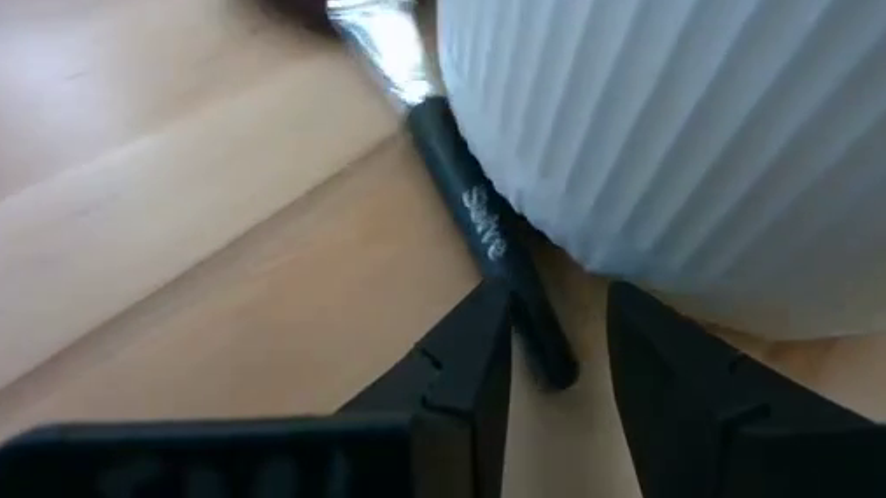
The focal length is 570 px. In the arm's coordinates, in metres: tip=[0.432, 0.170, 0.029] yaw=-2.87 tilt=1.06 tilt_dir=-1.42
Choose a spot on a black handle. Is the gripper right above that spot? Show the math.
Black handle: at (480, 209)
Spot straight below the gripper: (567, 303)
Gap right in the image ≈ -0.017 m
Gap up in the image ≈ 0.024 m
Image right, in the arm's axes = (cos(yaw), sin(yaw)) = (cos(-2.87), sin(-2.87)) = (-0.963, -0.268)
Image up, in the arm's axes = (-sin(yaw), cos(yaw)) = (0.268, -0.963)
Move = gap right × image right + gap up × image up = -0.017 × (-0.963, -0.268) + 0.024 × (0.268, -0.963) = (0.023, -0.019) m
Goal = tip + move = (0.432, 0.170) + (0.023, -0.019) = (0.455, 0.151) m
Distance to move = √(0.023² + (-0.019)²) = 0.030 m
Lined up (within 0.02 m)? 0.030 ≥ 0.02, so no
